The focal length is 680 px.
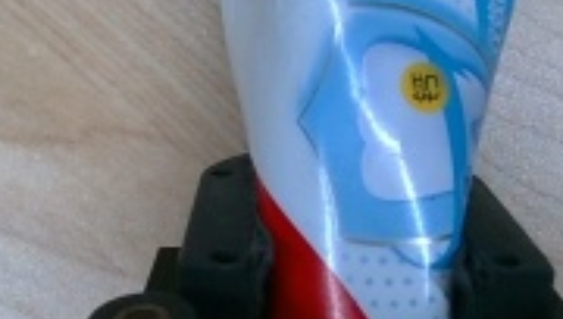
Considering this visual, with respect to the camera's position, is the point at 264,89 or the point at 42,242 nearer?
the point at 264,89

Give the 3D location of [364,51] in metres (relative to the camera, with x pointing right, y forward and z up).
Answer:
(0.008, 0.068, 0.011)

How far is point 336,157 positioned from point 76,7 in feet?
0.225

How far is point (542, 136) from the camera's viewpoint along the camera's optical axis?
0.382 ft

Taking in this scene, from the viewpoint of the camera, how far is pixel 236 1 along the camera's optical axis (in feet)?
0.255

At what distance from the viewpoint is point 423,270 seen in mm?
68

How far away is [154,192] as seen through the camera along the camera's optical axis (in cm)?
11.5

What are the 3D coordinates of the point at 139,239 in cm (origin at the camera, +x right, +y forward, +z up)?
(-2.4, 11.5, -1.4)

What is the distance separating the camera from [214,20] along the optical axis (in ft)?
0.385

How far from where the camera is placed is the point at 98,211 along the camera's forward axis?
0.377 feet

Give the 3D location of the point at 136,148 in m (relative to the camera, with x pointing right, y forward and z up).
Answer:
(-0.025, 0.116, 0.002)

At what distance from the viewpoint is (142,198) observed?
11.5 cm

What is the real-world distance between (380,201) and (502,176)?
0.055 m

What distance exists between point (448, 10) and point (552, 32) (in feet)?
0.178

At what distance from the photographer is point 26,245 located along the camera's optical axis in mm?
114

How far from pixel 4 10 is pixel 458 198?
8.6 centimetres

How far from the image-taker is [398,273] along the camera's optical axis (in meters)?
0.068

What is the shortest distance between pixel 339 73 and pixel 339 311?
0.078 ft
